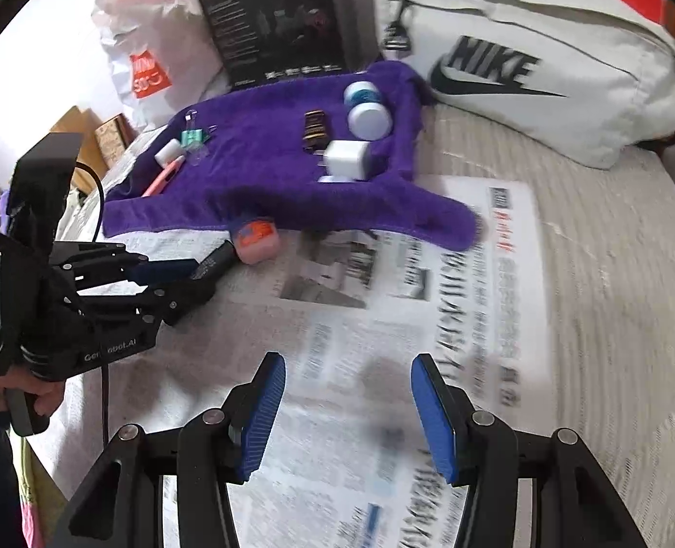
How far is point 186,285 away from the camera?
0.188 meters

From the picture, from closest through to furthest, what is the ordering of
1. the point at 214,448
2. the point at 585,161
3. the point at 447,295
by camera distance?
the point at 214,448
the point at 447,295
the point at 585,161

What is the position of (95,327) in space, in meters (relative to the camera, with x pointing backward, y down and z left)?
(-0.118, 0.027, 0.129)

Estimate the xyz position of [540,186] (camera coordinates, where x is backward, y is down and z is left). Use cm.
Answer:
(-20.5, -7.7, -17.2)

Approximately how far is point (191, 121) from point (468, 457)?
42.9 centimetres

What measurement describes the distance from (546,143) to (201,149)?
0.385 m

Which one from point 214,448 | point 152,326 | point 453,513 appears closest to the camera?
point 214,448

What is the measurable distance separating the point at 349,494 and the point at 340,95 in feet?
1.220

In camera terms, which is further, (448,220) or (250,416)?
(448,220)

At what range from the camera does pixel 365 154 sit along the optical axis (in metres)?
0.217

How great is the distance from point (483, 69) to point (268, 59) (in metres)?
0.329

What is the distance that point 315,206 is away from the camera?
0.661 ft

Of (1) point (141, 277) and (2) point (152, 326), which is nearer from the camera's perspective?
(2) point (152, 326)

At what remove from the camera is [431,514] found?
109mm

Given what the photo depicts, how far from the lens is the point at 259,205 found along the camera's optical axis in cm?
21.2

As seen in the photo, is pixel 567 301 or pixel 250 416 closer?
pixel 250 416

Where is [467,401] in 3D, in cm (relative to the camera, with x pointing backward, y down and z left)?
(-8.3, 4.1, -4.1)

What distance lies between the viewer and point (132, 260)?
0.180 meters

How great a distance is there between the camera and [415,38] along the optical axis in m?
0.237

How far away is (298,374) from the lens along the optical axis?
16.3 centimetres

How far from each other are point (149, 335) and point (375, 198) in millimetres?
159

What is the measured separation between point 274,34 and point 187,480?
49.8 cm

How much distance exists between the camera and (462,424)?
71mm
